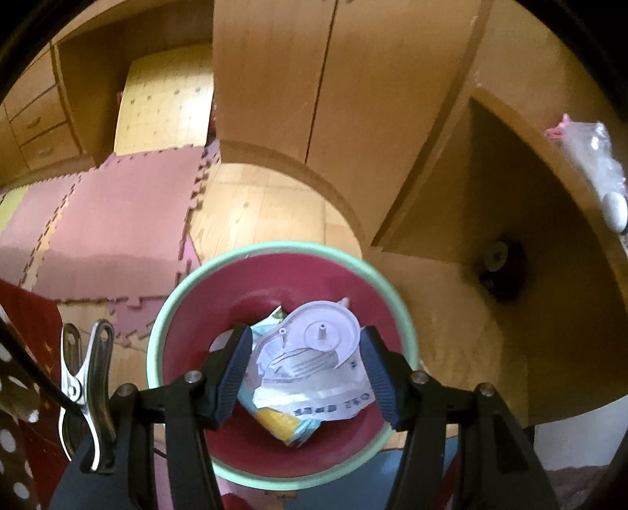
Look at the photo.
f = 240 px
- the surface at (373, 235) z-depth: 43.6 cm
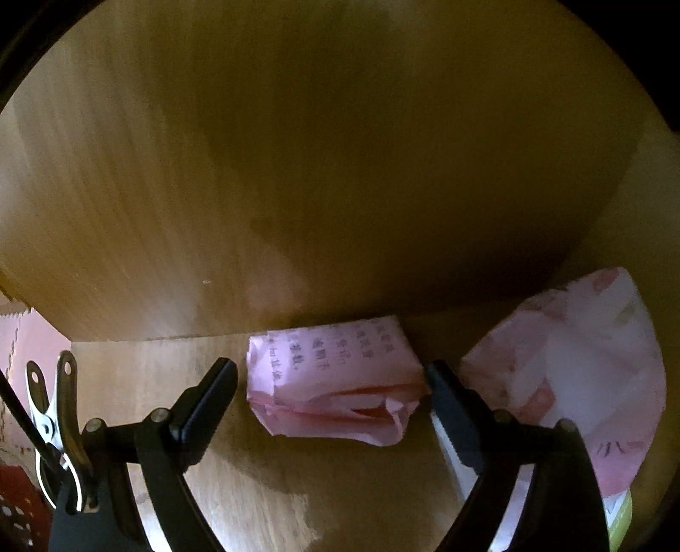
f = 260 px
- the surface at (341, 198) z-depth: 7.7 cm
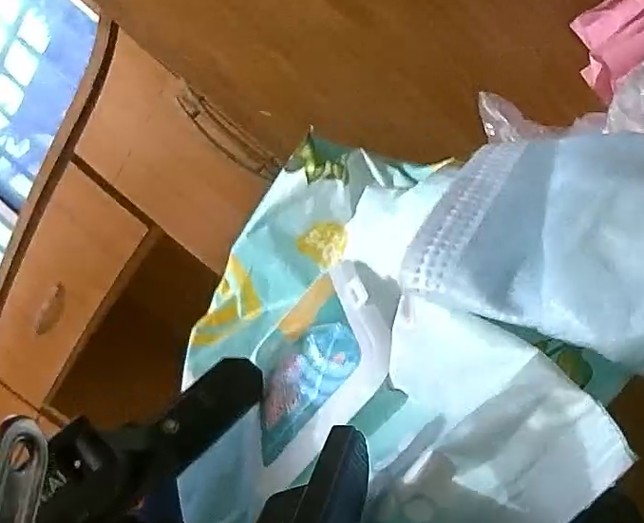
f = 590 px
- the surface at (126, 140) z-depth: 75.5 cm
